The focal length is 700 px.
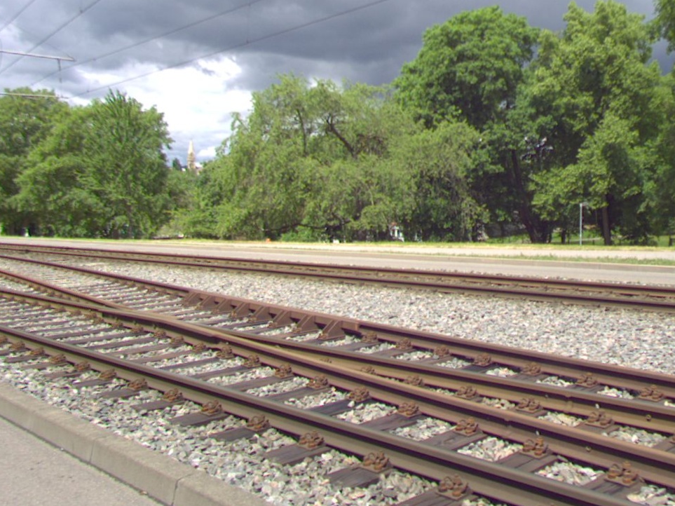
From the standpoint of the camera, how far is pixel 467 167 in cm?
4089

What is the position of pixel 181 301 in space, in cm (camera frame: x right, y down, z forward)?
(-269, 82, 1292)

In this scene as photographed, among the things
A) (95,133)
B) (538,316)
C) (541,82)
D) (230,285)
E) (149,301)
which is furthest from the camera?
(95,133)

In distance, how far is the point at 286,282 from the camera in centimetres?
1536

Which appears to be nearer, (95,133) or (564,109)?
(564,109)

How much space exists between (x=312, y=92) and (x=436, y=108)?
813 cm

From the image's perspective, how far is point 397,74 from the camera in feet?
172

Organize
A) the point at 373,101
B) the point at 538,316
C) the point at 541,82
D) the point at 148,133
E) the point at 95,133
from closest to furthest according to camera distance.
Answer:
the point at 538,316
the point at 373,101
the point at 541,82
the point at 95,133
the point at 148,133

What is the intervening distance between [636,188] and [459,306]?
34568 millimetres

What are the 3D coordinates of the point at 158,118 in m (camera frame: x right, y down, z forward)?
(-17.12, -12.69, 70.08)

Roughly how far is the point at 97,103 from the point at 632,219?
48316 millimetres

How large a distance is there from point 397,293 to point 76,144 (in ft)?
193

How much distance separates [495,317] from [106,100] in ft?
180

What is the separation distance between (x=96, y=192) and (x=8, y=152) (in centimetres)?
3012

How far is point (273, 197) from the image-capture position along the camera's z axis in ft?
140

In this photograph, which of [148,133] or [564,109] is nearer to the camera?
[564,109]

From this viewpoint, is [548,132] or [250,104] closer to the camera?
[250,104]

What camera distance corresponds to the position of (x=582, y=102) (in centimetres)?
4338

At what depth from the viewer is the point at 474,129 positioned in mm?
44901

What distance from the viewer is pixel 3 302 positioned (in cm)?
1418

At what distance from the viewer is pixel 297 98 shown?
39.2m

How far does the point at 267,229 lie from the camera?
1933 inches

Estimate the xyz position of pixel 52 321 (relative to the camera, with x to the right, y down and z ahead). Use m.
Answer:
(-4.26, 0.98, 11.40)
